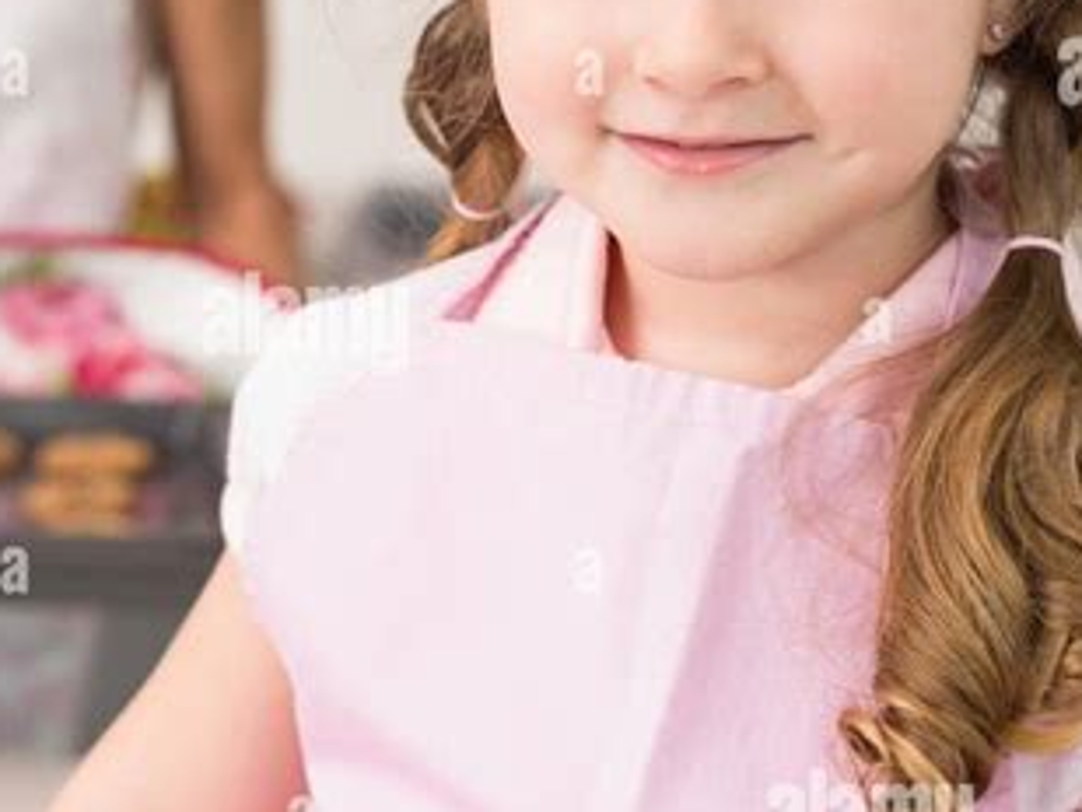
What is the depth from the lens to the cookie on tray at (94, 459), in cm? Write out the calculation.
Edges: (33, 459), (155, 458)
Actual span parallel to the image plane ≈ 5.6 cm
Span in pixels = √((155 - 33)² + (459 - 458)²) = 122 px
Focal length ≈ 3080 px
Distance from the camera = focal length × actual span / span in pixels = 3080 × 5.6 / 122 = 141.4 cm
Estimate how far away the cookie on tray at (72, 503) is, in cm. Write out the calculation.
Edges: (19, 507), (139, 507)
Actual span parallel to the image plane ≈ 5.3 cm
Span in pixels = 139 - 19 = 120 px
Distance from the camera = focal length × actual span / span in pixels = 3080 × 5.3 / 120 = 136.0 cm
